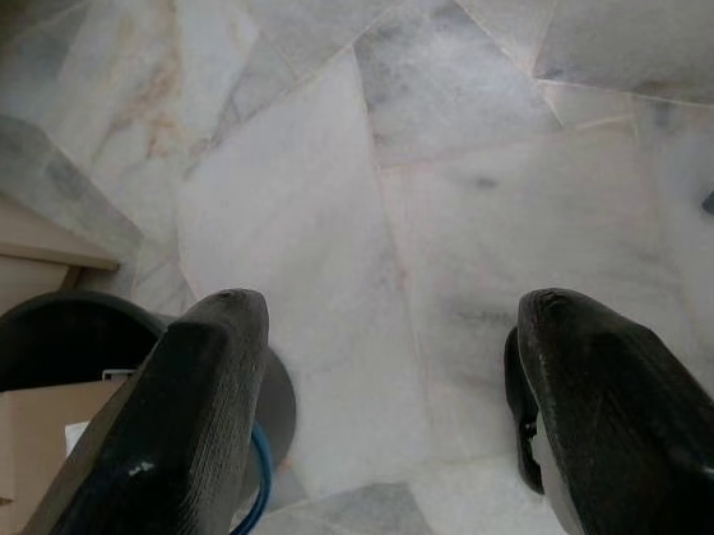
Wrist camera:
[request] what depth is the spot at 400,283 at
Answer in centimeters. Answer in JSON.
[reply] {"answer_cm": 67}
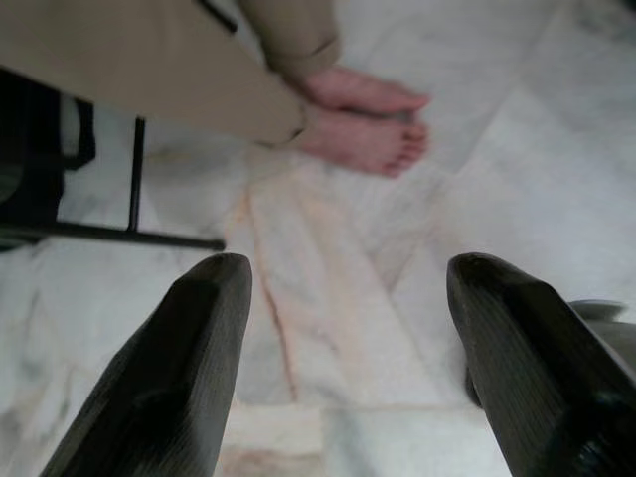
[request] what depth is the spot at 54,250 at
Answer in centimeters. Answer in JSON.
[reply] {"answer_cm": 88}
